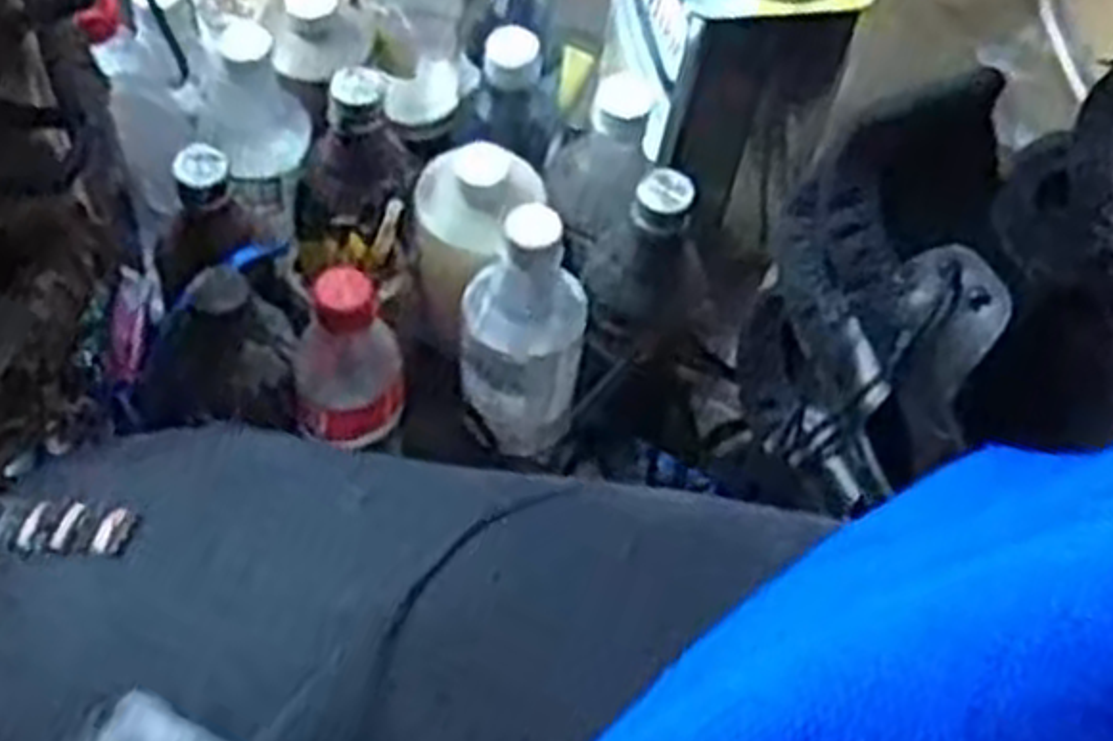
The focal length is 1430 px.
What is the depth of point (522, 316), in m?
0.762
